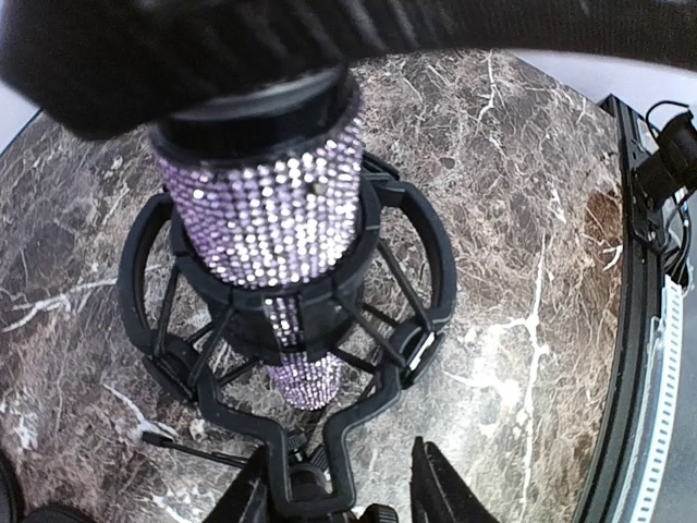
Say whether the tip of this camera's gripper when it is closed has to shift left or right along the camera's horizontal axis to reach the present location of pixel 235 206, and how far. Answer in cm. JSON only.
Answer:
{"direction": "left", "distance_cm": 2.1}

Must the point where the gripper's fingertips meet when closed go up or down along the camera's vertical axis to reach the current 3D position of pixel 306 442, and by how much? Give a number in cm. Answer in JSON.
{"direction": "down", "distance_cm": 7.3}

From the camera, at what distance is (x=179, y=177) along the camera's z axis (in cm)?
6.1

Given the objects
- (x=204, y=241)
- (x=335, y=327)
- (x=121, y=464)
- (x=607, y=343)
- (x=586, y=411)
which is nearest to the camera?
(x=204, y=241)

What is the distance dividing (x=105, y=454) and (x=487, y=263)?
0.357m

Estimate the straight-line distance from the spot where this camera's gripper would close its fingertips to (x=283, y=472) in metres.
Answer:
0.024

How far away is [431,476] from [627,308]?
0.389 meters

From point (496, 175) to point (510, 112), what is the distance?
0.118 meters

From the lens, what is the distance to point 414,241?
1.046 ft

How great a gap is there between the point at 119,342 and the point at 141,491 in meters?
0.117

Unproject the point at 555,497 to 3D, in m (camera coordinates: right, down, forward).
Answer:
(0.189, 0.204, 0.243)

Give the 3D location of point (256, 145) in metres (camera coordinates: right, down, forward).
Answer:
(-0.013, -0.019, 0.057)

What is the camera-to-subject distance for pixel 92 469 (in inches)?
8.30

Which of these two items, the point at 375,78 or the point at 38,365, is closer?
the point at 38,365

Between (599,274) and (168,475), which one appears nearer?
(168,475)

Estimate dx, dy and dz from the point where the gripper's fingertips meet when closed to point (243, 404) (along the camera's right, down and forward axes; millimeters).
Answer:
(-72, 48, 158)

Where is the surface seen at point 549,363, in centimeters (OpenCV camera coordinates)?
(18.8, 9.0, 29.1)

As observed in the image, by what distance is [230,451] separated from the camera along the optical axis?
0.774ft

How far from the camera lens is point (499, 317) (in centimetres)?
30.2

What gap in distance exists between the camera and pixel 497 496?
242 millimetres

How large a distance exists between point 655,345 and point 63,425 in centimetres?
58.0

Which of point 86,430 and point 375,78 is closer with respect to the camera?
point 86,430

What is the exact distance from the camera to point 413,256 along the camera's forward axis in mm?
313

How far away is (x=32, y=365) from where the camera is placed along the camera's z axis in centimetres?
23.1

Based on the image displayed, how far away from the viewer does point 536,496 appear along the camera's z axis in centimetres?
24.3

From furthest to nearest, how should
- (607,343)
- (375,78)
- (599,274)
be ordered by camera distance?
(375,78) → (599,274) → (607,343)

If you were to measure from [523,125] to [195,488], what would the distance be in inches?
19.81
